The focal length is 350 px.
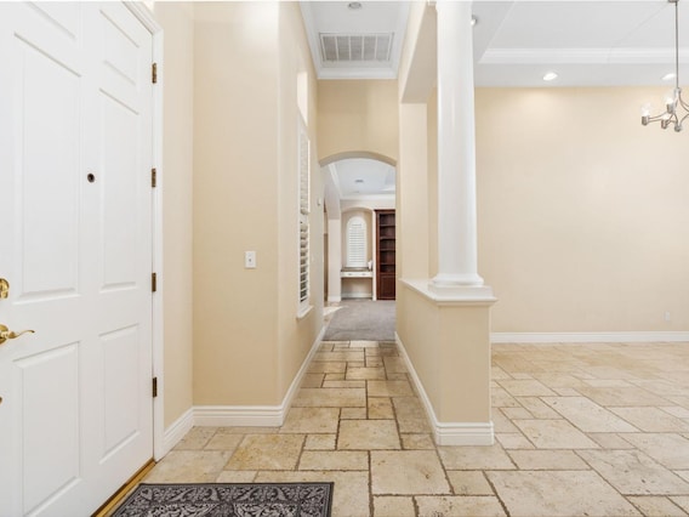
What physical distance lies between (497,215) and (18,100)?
183 inches

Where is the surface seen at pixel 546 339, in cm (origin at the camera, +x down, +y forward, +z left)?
(107, 456, -270)

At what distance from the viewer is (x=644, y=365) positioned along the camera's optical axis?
3.59 m

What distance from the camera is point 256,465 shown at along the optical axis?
1962mm

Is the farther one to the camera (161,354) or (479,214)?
(479,214)

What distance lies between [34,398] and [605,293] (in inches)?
222

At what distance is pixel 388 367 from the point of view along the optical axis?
3.65 metres

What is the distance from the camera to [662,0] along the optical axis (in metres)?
3.25

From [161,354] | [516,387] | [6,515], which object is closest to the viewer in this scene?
[6,515]

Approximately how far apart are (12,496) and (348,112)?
435cm

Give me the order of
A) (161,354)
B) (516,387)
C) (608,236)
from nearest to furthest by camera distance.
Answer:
(161,354) → (516,387) → (608,236)

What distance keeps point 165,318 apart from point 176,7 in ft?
6.34

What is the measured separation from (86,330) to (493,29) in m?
4.14

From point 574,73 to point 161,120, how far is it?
4759 mm

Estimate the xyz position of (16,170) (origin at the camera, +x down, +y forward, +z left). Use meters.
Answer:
(-0.31, 1.28, 1.15)

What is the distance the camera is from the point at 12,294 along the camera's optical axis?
128 centimetres

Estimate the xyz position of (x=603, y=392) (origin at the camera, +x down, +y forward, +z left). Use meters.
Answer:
(1.15, 2.91, -2.22)

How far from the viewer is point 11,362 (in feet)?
4.16

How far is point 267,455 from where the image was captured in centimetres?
206

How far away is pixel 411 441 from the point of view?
7.13 feet

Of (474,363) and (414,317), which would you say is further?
(414,317)

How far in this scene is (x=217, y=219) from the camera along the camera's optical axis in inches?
95.9

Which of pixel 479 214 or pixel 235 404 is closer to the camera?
pixel 235 404
